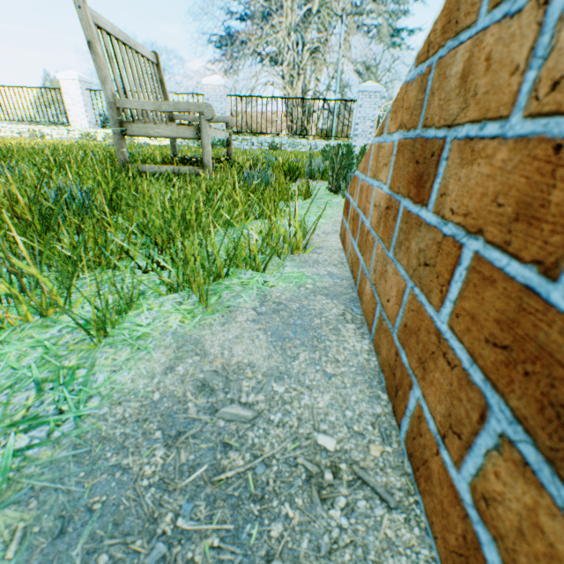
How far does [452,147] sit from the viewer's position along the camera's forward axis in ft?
1.28

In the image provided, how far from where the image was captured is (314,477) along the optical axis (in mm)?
437

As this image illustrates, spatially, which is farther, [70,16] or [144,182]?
[70,16]

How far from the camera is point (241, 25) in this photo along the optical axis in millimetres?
49375

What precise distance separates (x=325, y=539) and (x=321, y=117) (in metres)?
67.9

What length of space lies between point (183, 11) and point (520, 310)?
6688 cm

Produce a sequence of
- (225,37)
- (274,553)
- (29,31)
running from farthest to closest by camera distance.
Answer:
(225,37) > (29,31) > (274,553)

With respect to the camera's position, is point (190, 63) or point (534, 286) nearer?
point (534, 286)

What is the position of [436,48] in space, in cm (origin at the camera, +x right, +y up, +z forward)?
(26, 39, 47)

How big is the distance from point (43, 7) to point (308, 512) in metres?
66.6

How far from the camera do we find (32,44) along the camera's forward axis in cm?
4197

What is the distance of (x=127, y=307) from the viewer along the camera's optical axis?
0.81 m

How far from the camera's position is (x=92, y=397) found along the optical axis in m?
0.55

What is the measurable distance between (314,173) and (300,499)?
3901 mm

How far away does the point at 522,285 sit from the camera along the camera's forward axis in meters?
0.25

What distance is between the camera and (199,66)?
170 ft

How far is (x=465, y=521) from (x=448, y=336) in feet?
0.64

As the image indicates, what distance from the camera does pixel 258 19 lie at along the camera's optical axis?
162 ft

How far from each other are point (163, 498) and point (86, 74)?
217 feet

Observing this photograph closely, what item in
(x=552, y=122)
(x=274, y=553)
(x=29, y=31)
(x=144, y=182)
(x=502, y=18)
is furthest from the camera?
(x=29, y=31)

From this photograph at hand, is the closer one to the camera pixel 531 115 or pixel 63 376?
pixel 531 115

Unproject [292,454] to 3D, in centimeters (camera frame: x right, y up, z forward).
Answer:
(2, -29, 47)

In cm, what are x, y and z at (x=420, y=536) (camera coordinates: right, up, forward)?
(19, -34, 38)
